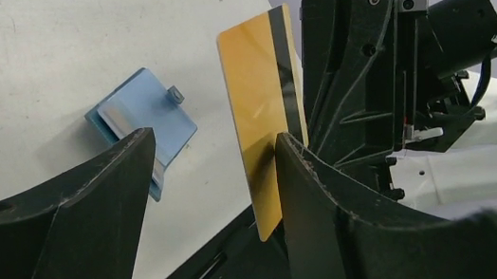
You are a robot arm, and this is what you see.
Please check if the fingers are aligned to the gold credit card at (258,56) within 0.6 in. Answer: No.
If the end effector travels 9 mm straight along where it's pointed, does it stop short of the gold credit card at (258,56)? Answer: Yes.
